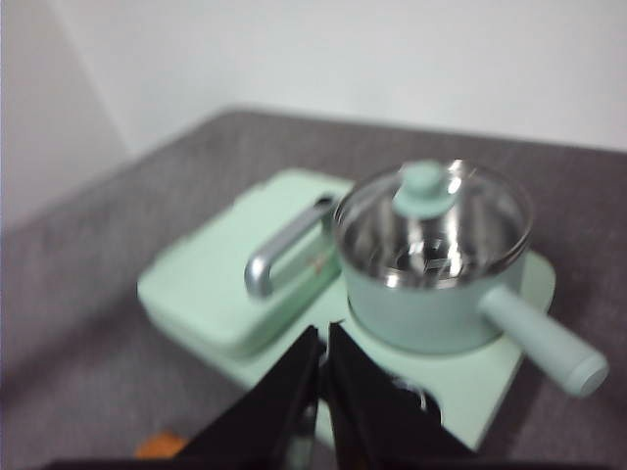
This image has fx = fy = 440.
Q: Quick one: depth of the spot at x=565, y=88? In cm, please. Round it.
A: About 64 cm.
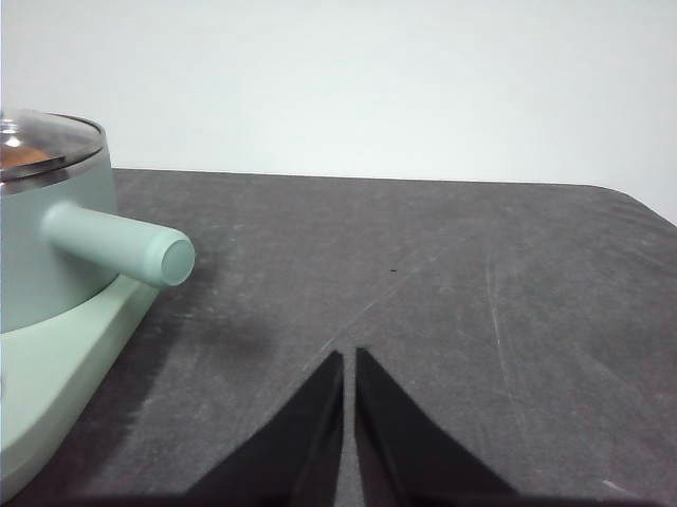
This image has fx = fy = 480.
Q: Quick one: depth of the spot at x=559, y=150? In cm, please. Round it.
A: About 72 cm.
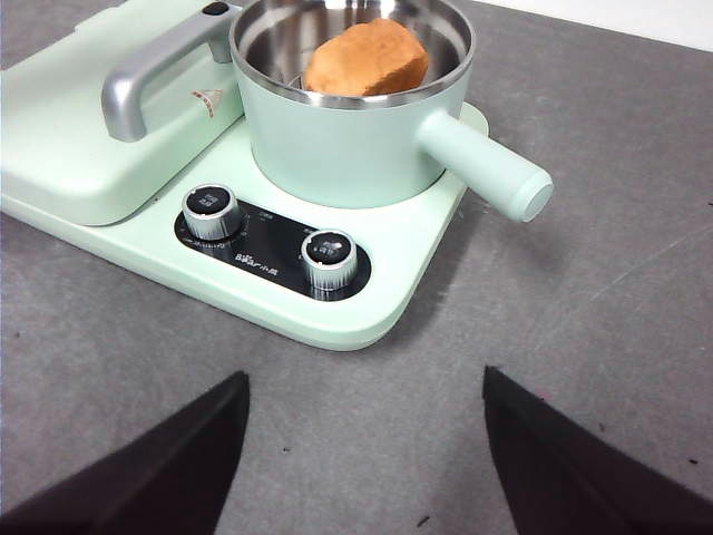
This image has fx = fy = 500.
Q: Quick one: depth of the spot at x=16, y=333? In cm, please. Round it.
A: About 34 cm.
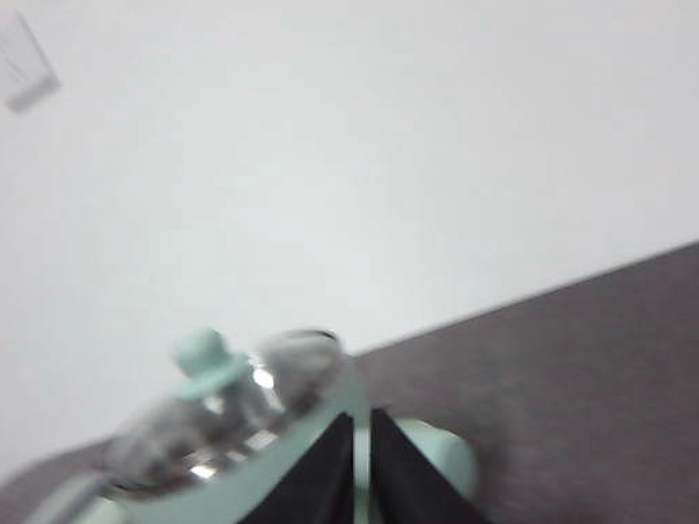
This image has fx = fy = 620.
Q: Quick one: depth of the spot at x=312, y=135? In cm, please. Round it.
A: About 74 cm.
